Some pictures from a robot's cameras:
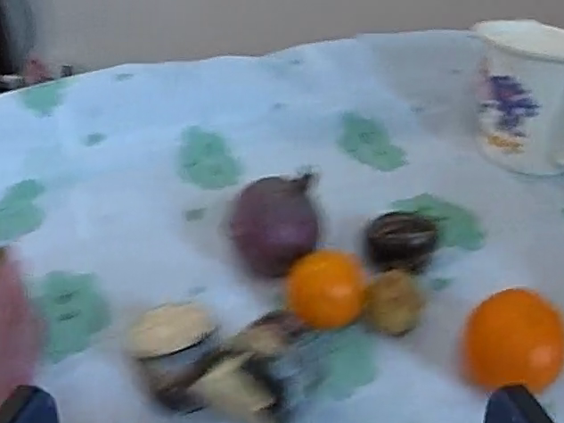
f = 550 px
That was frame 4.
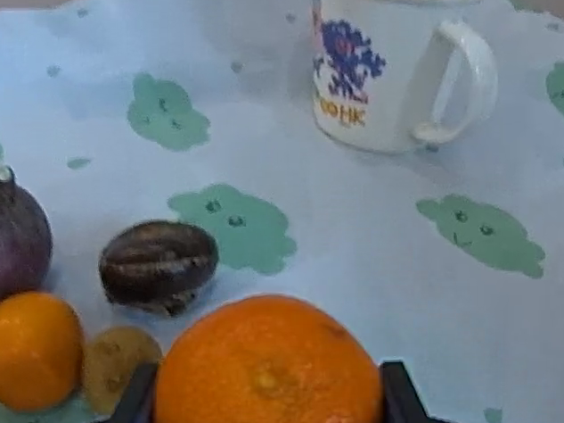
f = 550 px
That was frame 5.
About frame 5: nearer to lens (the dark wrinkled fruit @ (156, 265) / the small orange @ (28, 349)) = small orange
